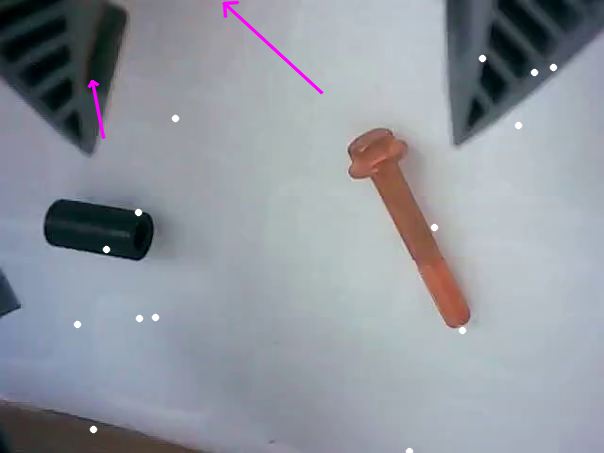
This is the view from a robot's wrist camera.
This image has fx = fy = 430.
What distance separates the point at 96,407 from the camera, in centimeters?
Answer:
22.7 centimeters
